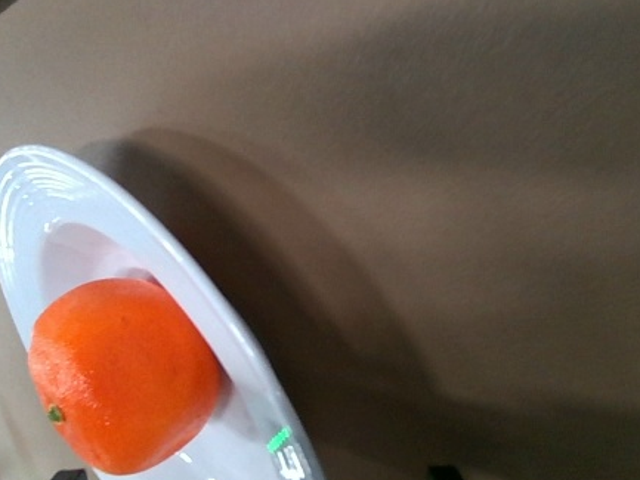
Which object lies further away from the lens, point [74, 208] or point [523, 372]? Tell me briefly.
As for point [74, 208] and point [523, 372], the farther away is point [74, 208].
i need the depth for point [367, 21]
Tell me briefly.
The depth of point [367, 21] is 12.5 centimeters.
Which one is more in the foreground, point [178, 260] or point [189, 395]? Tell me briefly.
Between point [178, 260] and point [189, 395], the one more in the foreground is point [178, 260].
